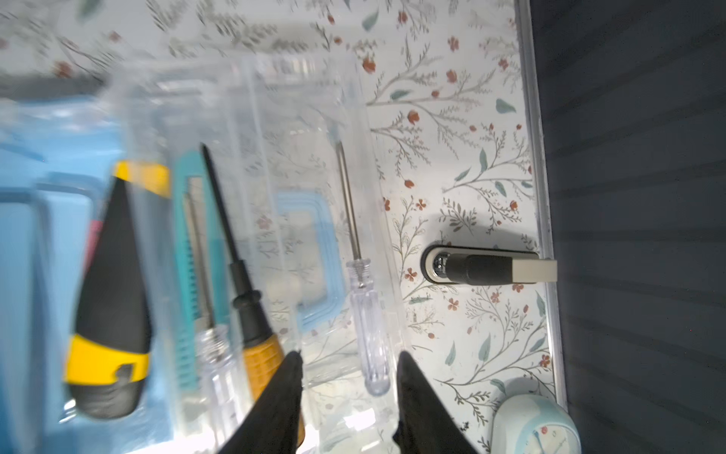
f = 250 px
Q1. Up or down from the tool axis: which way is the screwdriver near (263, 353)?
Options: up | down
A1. down

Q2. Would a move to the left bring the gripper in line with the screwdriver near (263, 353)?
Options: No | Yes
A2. Yes

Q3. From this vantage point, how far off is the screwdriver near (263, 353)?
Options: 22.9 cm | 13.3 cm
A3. 13.3 cm

